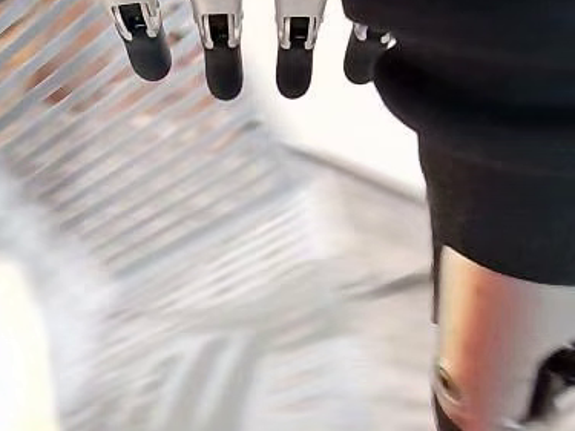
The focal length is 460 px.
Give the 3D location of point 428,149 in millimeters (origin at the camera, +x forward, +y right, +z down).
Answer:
(72, 21, -10)

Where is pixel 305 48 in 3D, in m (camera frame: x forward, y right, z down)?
(0.178, 0.007, -0.065)

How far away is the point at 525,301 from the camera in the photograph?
7.7cm

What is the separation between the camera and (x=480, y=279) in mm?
79

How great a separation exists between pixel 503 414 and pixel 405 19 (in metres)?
0.077

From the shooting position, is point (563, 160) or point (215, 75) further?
point (215, 75)

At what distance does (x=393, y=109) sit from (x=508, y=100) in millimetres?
17

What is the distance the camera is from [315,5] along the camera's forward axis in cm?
15.3

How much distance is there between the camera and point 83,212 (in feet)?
1.168

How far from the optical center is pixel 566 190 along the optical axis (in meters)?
0.064

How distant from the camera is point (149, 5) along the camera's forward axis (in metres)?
0.144

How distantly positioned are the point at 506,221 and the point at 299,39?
0.408ft

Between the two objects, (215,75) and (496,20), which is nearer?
(496,20)

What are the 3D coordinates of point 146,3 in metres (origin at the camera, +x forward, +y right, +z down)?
(0.143, -0.045, -0.067)

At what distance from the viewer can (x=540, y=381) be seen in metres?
0.087

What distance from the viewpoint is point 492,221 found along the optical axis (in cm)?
7.1

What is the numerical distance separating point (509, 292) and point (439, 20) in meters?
0.045

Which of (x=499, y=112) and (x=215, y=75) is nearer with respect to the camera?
(x=499, y=112)

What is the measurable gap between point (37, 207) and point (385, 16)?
34.9 centimetres

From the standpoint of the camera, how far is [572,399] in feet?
0.289
